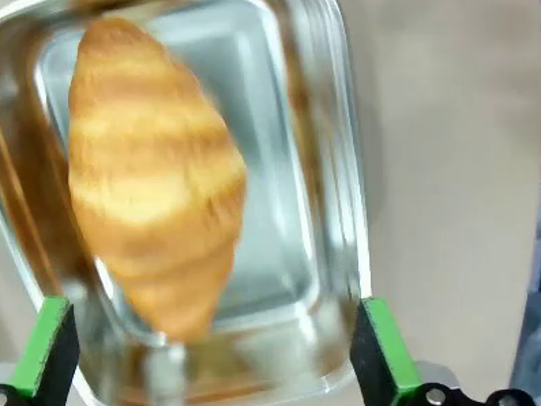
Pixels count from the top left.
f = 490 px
Input: Determine whether the golden croissant at [154, 190] is wider than 2.7 cm. Answer yes or no.
Output: yes
Input: Judging from the image, how far is the open steel container at [320, 40] from the golden croissant at [154, 190]?
Output: 7.6 cm
Input: camera to the golden croissant at [154, 190] distance pls
Output: 16.8 cm
